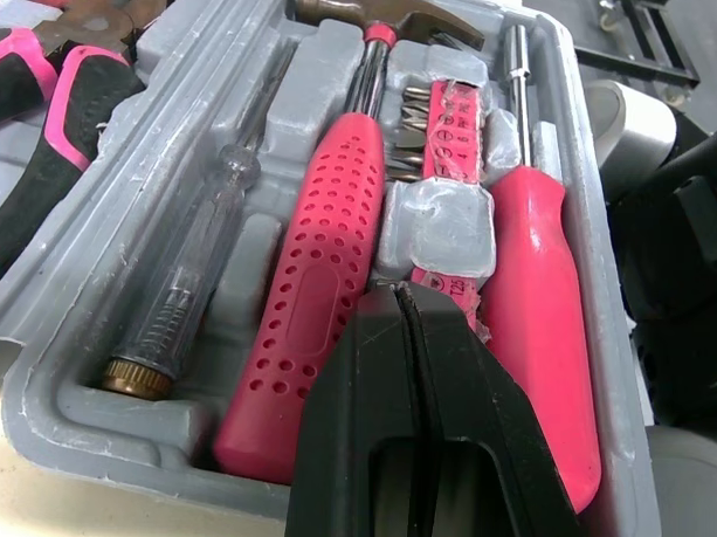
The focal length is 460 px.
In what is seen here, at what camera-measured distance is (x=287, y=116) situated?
0.129 meters

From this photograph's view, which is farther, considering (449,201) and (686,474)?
(686,474)

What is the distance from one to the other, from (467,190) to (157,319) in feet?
0.273

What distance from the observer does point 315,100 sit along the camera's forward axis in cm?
13.4

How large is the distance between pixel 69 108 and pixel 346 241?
0.078m

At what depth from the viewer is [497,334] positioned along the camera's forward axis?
0.353 feet

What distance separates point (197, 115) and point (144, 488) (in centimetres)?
9.3

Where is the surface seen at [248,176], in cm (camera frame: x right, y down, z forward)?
(-2.9, -2.4, 11.9)

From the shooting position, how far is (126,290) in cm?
9.6

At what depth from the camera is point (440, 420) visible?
59 millimetres

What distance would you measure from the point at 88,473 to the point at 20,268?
0.045 metres

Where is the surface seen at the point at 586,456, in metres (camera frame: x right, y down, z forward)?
(0.044, 0.036, 0.088)

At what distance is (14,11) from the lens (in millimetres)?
140

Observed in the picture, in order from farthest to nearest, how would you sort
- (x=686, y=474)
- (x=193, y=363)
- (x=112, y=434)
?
1. (x=686, y=474)
2. (x=193, y=363)
3. (x=112, y=434)

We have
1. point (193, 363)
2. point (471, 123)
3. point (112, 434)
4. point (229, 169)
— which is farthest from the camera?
point (471, 123)

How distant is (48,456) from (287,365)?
41mm

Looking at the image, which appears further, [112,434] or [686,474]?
[686,474]

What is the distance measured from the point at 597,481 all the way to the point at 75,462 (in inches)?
3.61

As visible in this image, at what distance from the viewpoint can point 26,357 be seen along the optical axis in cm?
8.0

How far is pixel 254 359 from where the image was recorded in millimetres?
89

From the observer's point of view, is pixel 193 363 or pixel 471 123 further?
pixel 471 123

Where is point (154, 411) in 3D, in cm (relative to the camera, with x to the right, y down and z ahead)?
(-3.5, 2.5, 7.9)

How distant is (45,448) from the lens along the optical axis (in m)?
0.072
